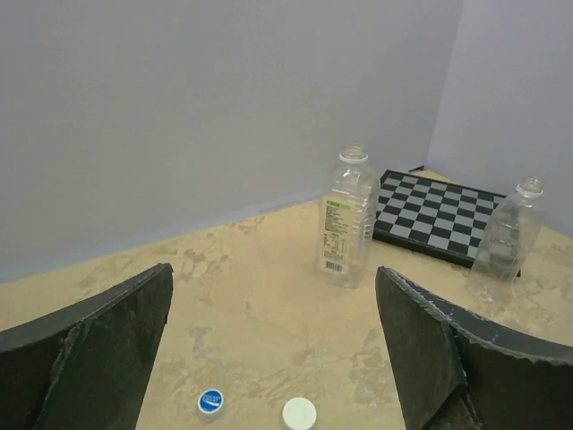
Q: Suppose the round blue-topped cap near (209, 403) is slid to the left in the camera's view while the gripper stays still. Relative to the gripper, is the round blue-topped cap near (209, 403) moving away from it or toward it? Return JSON.
A: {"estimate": "away from it"}
Q: Along the camera's left-right direction, which way would the small bottle near (349, 202) have to move to get closer to the round blue-topped cap near (209, 403): right or left? Return JSON.
A: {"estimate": "left"}
